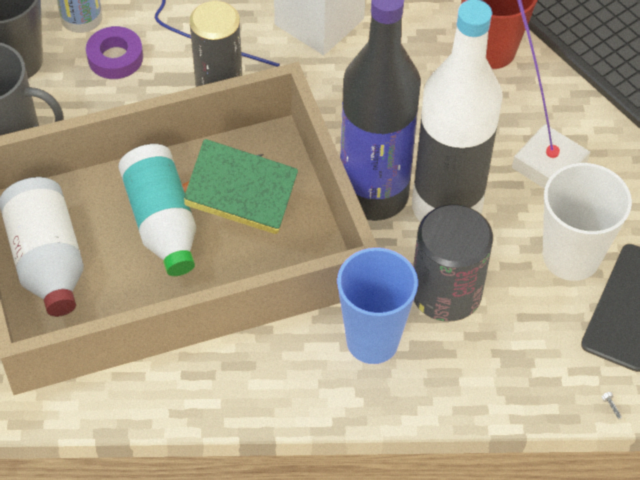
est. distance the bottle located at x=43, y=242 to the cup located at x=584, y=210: 0.55 metres
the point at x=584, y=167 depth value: 1.47 metres
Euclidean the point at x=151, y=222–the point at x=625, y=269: 0.49 metres
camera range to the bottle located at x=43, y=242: 1.46 metres
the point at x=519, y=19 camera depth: 1.60 metres
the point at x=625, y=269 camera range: 1.52 metres
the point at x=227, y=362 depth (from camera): 1.46 metres
